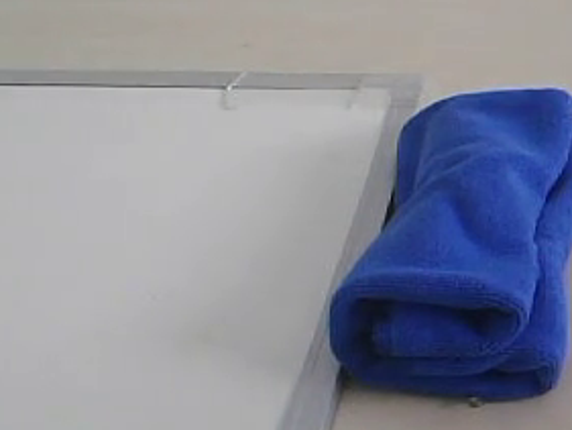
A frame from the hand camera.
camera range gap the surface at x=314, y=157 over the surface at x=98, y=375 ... 10.2 cm
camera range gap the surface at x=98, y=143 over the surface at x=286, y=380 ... 16.4 cm
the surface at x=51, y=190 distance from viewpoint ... 50.3 cm
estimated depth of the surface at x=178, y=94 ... 56.5 cm
